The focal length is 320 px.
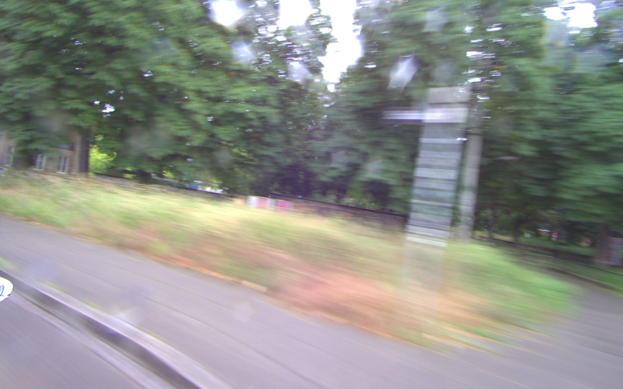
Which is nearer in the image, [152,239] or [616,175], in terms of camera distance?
[152,239]

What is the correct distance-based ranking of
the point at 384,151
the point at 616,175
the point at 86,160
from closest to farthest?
the point at 384,151 < the point at 616,175 < the point at 86,160

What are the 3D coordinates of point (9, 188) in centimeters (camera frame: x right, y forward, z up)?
(-1169, 1234, 55)

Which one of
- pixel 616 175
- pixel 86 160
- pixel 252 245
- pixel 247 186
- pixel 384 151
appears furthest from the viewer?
pixel 86 160

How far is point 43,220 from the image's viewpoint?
318 inches

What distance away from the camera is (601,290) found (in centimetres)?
1025

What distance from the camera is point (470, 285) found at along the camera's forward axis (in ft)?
18.8

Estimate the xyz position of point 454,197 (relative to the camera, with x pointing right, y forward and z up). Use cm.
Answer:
(559, 1266, 22)

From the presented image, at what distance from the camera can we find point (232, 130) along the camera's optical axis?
520 inches

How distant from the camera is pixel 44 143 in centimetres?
1169

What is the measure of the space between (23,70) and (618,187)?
20701 millimetres

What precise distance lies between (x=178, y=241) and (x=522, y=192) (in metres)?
18.2

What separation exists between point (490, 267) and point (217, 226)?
17.6 ft

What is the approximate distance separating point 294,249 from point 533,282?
477 cm

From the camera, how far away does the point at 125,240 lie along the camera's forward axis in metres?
6.34

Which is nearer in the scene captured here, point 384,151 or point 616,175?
point 384,151

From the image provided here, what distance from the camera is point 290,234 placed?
576 cm

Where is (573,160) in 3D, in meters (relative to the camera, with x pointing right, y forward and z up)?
(10.69, 13.13, 1.67)

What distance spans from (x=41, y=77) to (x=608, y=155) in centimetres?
2151

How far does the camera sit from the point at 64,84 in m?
10.8

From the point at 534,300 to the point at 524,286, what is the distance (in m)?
0.58

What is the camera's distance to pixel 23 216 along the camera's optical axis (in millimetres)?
8460

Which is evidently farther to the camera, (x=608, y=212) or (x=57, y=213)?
(x=608, y=212)
